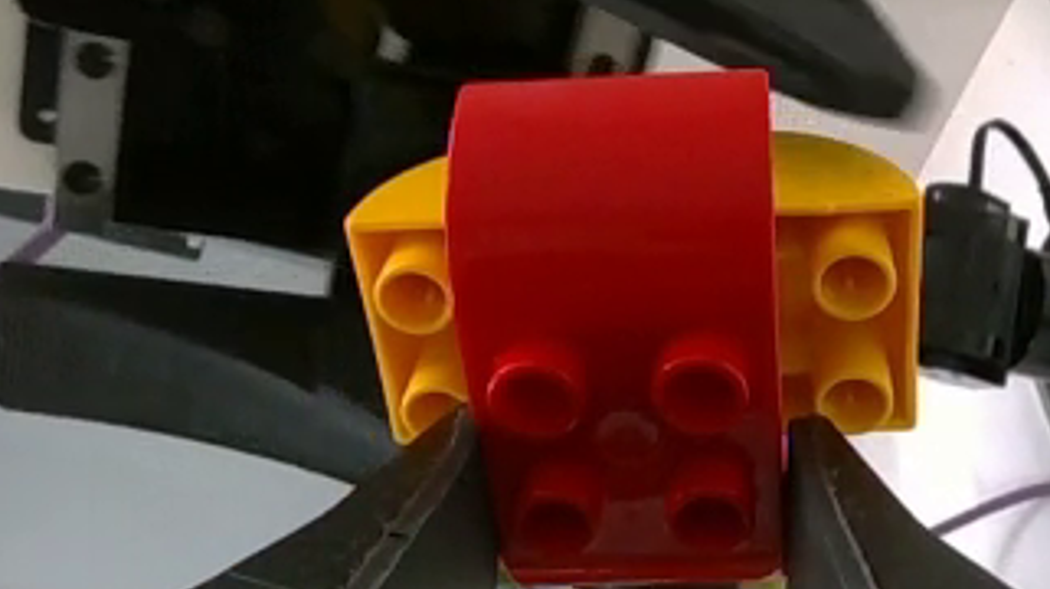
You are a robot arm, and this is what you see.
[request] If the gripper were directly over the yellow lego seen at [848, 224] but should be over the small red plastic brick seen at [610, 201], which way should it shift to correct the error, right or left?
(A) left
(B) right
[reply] (A)
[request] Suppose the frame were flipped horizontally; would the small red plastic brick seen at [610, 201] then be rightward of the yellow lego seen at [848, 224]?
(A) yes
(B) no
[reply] (A)
